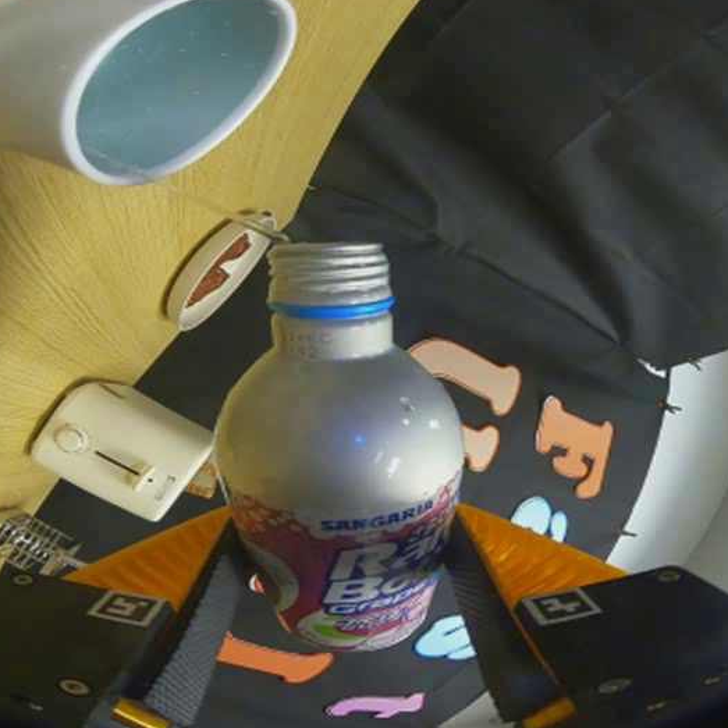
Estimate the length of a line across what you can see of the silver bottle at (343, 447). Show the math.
True span ≈ 5.9 cm
Opposite edges: (216, 447), (462, 447)
Span in the image = 462 - 216 = 246 px
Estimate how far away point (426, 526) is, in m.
0.103
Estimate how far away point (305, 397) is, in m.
0.096
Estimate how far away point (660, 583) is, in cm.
6.7
